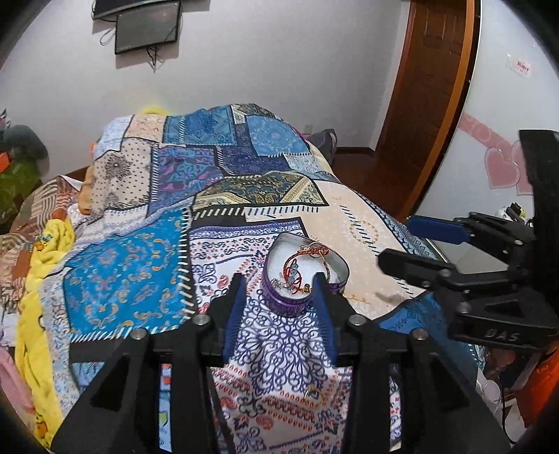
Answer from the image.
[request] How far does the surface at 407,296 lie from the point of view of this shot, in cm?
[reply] 24 centimeters
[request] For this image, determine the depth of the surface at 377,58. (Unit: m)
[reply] 1.36 meters
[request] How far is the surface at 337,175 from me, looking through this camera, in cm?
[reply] 176 centimeters
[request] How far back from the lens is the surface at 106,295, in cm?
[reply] 19 centimeters
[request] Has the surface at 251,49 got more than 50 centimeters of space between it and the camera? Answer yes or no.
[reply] yes
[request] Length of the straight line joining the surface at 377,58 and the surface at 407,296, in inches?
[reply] 82 inches
